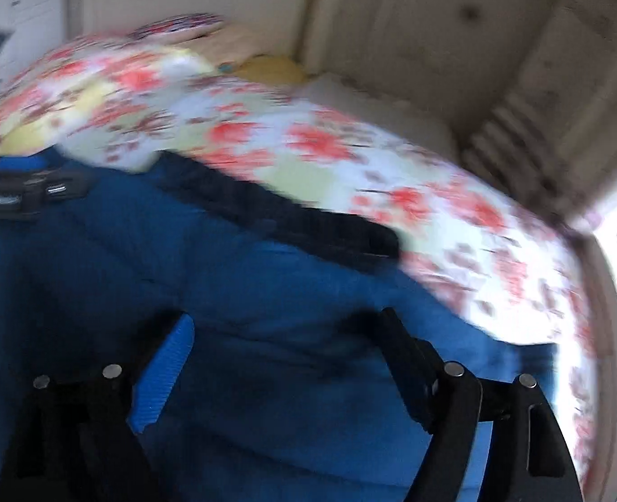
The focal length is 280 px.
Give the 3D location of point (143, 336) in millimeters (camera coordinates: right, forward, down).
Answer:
(-69, 100, 37)

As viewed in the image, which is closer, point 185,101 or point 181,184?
point 181,184

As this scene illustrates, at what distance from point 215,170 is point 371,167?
0.537 ft

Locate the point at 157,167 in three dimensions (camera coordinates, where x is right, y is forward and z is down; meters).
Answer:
(-0.108, 0.172, -0.060)

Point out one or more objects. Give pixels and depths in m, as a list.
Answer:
- jacket (244, 305): 0.118 m
- bed (378, 157): 0.296 m

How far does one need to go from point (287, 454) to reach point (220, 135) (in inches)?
10.71

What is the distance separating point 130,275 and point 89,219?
0.050 meters

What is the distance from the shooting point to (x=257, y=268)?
0.419 feet

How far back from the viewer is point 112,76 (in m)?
0.268

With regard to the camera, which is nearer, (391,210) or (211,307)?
(211,307)

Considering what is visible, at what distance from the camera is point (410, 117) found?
2.542 ft

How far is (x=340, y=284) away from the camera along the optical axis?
13.0cm

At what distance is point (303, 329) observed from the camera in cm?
11.8

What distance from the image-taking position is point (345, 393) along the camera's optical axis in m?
0.103

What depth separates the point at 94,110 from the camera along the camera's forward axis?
245 millimetres

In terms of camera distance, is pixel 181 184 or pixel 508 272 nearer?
pixel 181 184

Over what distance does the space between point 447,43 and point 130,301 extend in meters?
1.087

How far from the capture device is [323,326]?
120mm
